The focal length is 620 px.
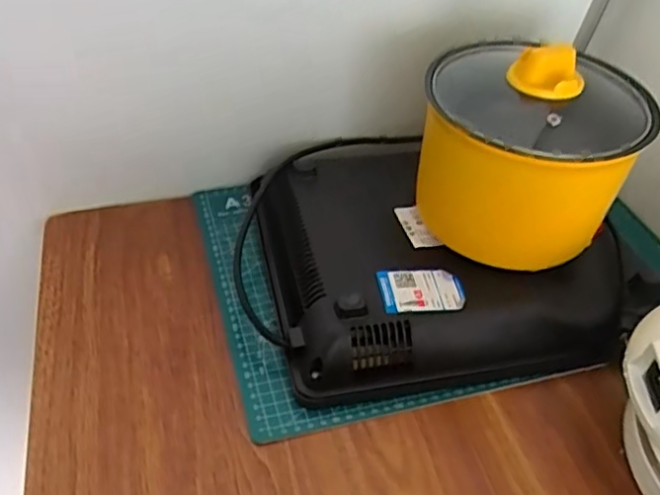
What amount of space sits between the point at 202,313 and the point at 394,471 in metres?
0.204

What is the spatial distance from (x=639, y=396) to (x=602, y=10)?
1.381 feet

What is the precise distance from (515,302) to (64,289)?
1.250 feet

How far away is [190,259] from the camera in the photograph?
0.565 meters

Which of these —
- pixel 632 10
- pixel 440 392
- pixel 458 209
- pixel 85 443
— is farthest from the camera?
pixel 632 10

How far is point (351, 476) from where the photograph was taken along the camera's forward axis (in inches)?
16.88

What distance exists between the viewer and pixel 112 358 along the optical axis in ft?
1.599

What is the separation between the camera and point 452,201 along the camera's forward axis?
20.90 inches

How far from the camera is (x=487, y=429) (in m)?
0.464

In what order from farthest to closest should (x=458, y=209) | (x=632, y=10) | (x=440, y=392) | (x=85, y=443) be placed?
(x=632, y=10) > (x=458, y=209) > (x=440, y=392) > (x=85, y=443)

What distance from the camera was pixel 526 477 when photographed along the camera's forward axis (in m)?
0.439

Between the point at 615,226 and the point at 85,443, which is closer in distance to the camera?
the point at 85,443

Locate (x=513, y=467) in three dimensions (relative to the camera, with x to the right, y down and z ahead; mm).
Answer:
(131, 157, 444)

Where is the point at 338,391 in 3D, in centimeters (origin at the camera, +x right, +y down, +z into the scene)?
(0.6, 10.9, 46.5)

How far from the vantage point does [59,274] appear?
1.777 feet

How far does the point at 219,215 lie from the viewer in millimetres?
618

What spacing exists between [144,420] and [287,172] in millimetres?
254

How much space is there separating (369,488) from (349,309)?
0.125 meters

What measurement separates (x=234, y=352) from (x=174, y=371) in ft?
0.162

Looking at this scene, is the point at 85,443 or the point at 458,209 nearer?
the point at 85,443

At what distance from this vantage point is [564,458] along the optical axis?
0.454 meters

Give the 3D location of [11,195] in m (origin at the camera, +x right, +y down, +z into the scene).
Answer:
(-0.282, -0.046, 0.539)

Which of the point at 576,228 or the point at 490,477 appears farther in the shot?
the point at 576,228
